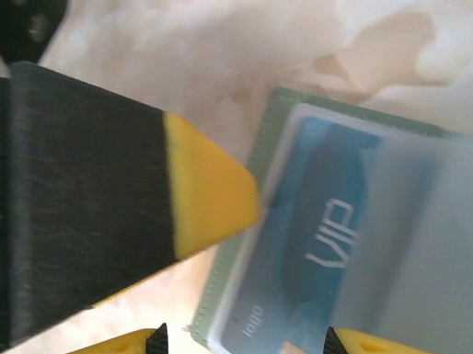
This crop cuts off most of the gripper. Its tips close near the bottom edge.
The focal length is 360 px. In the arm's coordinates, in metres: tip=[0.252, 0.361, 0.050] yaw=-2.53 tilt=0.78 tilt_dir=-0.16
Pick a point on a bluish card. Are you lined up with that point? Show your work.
Bluish card: at (281, 312)
Going straight down, the gripper lands at: (294, 324)
Gap right in the image ≈ -0.004 m
Gap up in the image ≈ 0.004 m
Image right, in the arm's axes = (cos(yaw), sin(yaw)) = (cos(-2.53), sin(-2.53)) = (-0.819, -0.574)
Image up, in the arm's axes = (-sin(yaw), cos(yaw)) = (0.574, -0.819)
Move = gap right * image right + gap up * image up = -0.004 * (-0.819, -0.574) + 0.004 * (0.574, -0.819) = (0.006, -0.001) m
Goal = tip + move = (0.252, 0.361) + (0.006, -0.001) = (0.258, 0.360) m
Length of the move = sqrt(0.006^2 + (-0.001)^2) = 0.006 m
Lined up (within 0.02 m)? 0.006 < 0.02, so yes
